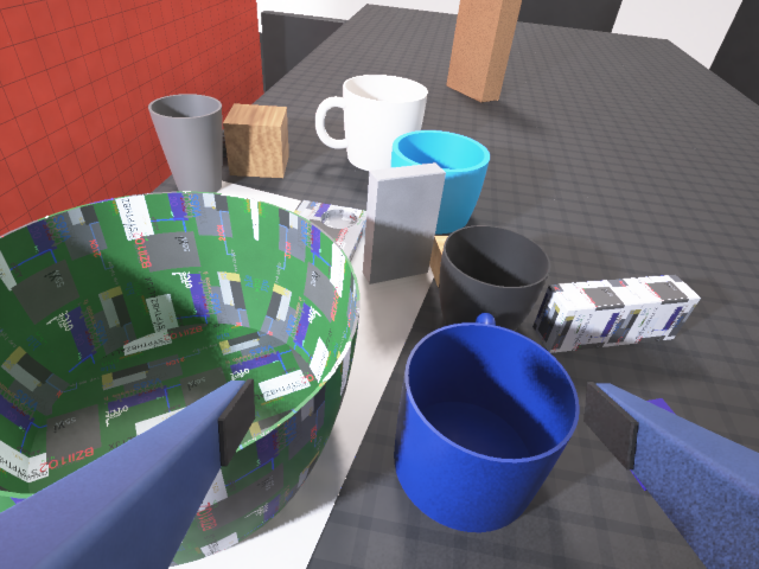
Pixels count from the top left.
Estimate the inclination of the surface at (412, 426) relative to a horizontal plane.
About 90°

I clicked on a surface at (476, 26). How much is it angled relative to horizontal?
About 90°

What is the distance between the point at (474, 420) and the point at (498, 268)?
About 5.0 inches

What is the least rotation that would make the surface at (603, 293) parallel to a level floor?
About 0°

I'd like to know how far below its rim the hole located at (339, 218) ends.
About 0.3 inches

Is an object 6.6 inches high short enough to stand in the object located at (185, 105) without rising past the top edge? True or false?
False

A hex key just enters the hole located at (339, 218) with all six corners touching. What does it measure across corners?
About 1.3 inches

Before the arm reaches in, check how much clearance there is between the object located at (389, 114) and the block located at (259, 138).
About 1.2 inches

